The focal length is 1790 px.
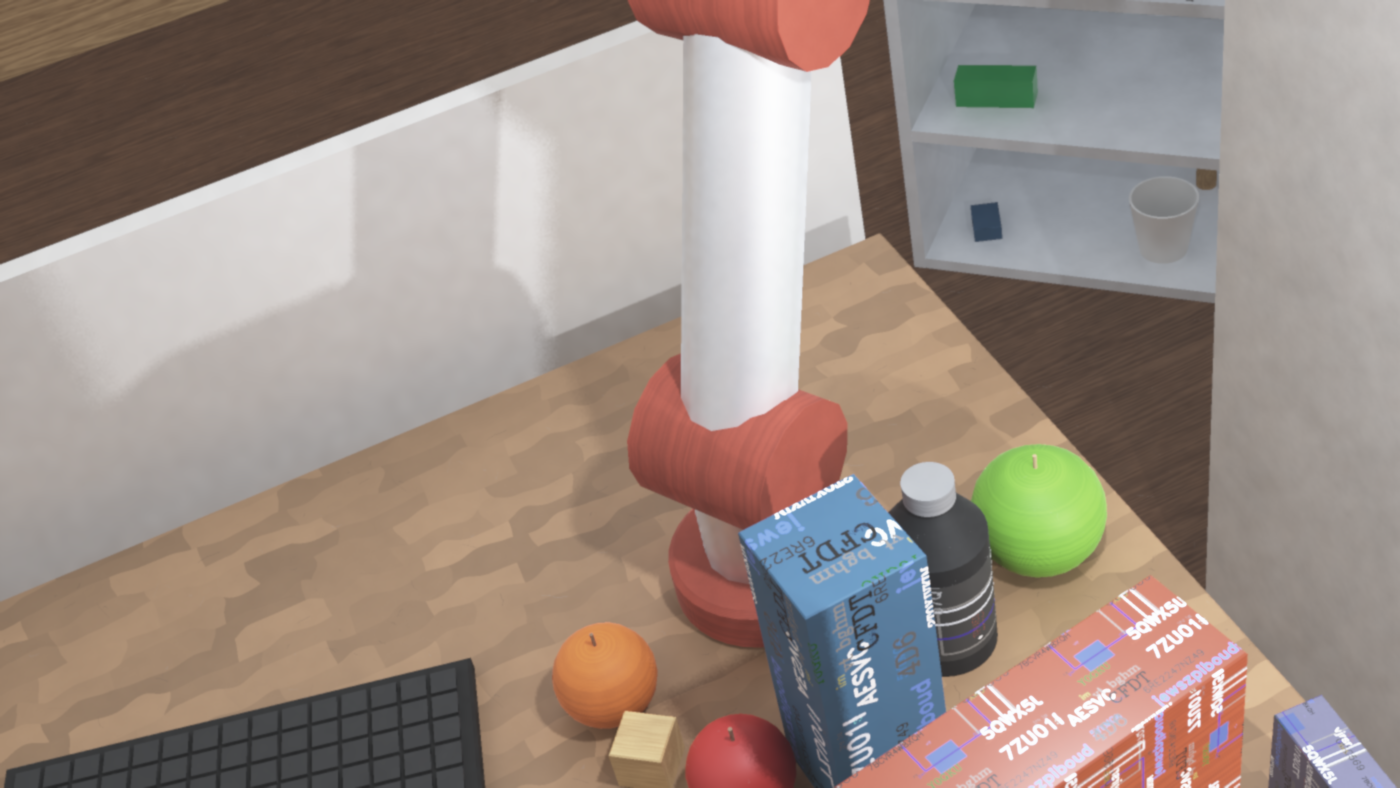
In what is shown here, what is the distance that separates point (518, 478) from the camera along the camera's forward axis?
4.125 feet

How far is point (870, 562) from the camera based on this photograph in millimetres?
889

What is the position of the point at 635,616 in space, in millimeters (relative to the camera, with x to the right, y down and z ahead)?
(-41, 143, 1147)

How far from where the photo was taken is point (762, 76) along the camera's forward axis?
3.024ft

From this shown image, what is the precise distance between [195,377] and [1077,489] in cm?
62.9

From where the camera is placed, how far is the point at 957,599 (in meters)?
1.02

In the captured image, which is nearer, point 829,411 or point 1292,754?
point 1292,754

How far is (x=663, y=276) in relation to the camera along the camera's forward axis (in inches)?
55.16

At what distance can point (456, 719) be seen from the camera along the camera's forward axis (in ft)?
3.57

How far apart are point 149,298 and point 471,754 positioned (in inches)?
15.87

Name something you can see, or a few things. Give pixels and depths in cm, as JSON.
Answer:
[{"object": "bottle", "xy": [952, 564], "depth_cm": 100.5}]

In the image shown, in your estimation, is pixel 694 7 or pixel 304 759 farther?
pixel 304 759

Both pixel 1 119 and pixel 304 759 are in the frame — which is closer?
pixel 304 759

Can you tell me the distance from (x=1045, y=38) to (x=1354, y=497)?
99.9 centimetres

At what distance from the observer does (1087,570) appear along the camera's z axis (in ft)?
3.65

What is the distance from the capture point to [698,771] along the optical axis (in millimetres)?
993

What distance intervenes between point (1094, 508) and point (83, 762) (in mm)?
643

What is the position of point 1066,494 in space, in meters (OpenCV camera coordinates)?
(0.218, 0.060, 1.066)
